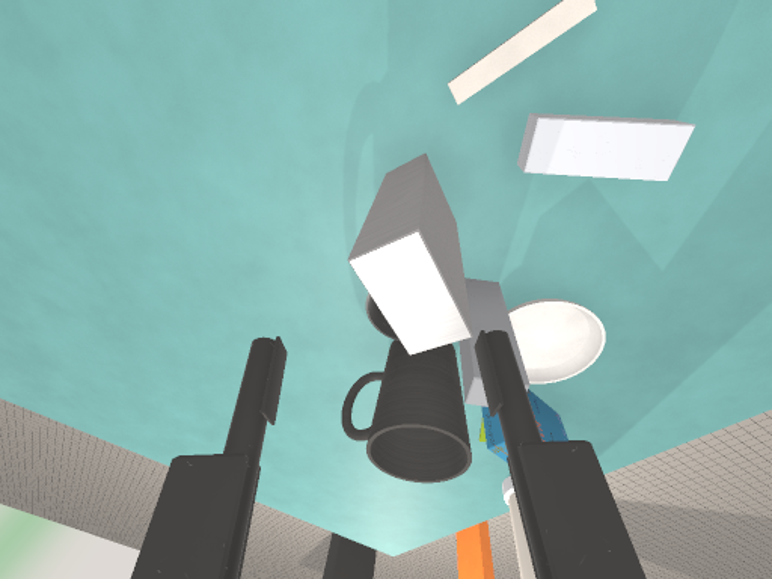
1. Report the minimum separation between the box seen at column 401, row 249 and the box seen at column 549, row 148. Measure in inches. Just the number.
2.2
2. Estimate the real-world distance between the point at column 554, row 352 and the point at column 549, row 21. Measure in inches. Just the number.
10.9
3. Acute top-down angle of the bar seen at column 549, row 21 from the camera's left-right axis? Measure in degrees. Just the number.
34
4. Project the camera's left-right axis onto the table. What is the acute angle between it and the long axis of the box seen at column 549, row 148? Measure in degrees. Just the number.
2
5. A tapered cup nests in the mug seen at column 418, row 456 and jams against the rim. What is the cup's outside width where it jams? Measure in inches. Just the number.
3.2
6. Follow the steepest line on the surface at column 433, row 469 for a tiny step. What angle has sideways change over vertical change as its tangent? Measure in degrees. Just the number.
3
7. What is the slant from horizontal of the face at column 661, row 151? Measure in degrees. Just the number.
0
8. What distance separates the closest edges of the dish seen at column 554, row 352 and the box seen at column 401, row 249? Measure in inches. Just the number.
3.8
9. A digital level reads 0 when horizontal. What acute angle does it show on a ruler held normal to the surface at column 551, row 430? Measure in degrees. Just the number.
0
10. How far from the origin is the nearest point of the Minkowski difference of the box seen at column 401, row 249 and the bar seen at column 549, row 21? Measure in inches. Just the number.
1.5
